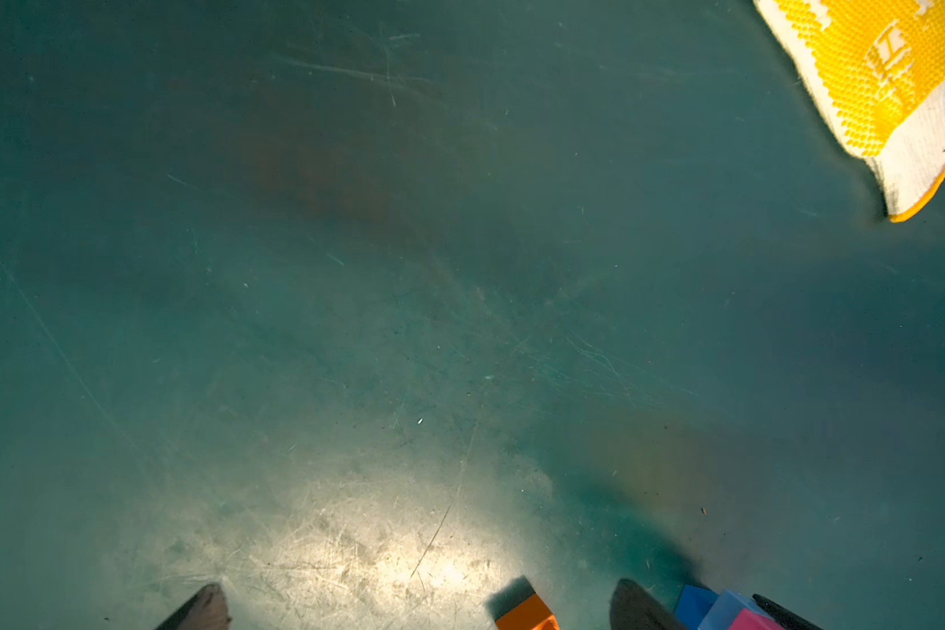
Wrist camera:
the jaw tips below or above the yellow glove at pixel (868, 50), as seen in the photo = below
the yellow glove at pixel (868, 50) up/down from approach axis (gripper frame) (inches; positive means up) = 5.6
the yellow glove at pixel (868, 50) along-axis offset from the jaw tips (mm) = 233
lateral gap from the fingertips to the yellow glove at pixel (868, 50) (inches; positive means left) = -11.0
